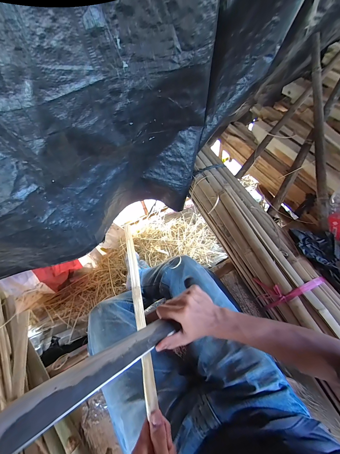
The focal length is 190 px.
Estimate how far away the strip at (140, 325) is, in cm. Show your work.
Edges: (129, 226), (152, 412)
Real size ≈ 33.8 cm
Apparent size = √((152 − 129)² + (412 − 226)²) = 187 px
Depth = focal length × real size ÷ apparent size = 190 × 33.8 ÷ 187 = 34.3 cm
